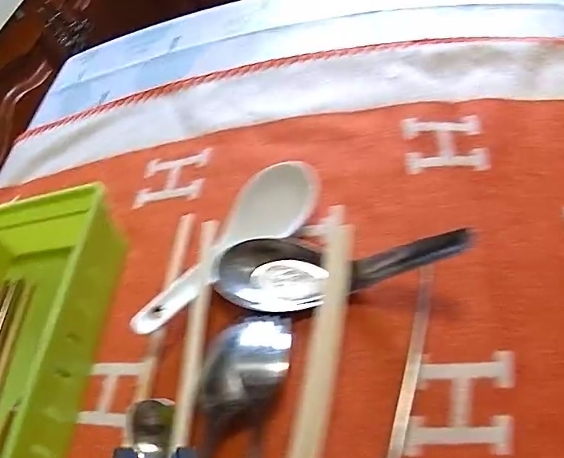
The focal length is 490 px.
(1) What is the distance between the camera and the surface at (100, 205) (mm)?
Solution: 256
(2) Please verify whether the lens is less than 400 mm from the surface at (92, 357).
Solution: Yes.
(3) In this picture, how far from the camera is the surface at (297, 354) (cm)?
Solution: 21.8
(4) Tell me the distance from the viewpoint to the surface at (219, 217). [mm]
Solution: 283
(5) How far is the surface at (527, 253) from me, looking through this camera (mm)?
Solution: 219
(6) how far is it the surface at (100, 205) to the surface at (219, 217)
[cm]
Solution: 6.8
